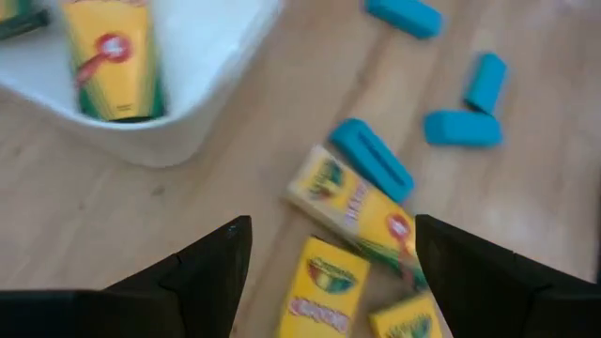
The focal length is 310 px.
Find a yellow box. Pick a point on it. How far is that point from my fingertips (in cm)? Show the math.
Where the fingertips would meet: at (331, 225), depth ≈ 11.0 cm
Yellow box: at (322, 299), depth ≈ 14.9 cm
Forward = object depth - fingertip depth = 14.9 - 11.0 = 3.9 cm
Right of the fingertips ≈ -0.1 cm
Down from the fingertips ≈ 4.4 cm
Total distance = √(forward² + right² + down²) = √(3.9² + (-0.1)² + 4.4²) = 5.9 cm
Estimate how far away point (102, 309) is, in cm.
4.0
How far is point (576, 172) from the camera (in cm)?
24.2
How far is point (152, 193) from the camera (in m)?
0.143
